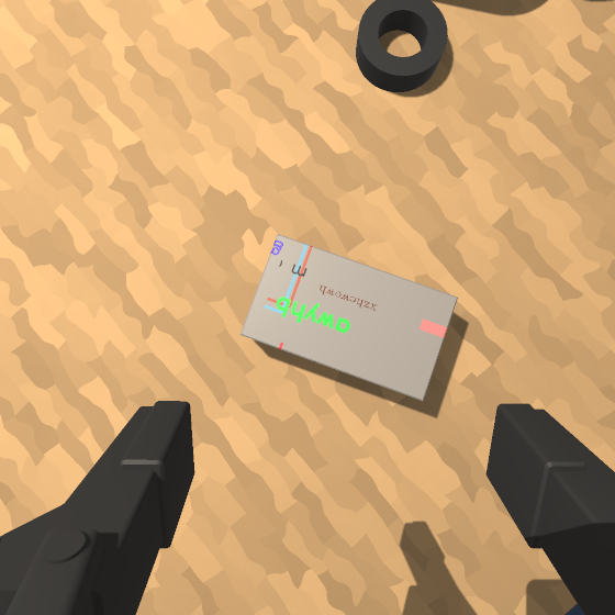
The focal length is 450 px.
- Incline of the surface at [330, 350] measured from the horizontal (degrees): 0 deg
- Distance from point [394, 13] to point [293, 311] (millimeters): 207mm
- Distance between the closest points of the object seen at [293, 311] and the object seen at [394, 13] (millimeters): 125mm
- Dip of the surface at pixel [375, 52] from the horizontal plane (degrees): 0 deg
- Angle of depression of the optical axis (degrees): 85 deg
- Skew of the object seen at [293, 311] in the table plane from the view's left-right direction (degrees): 20 deg
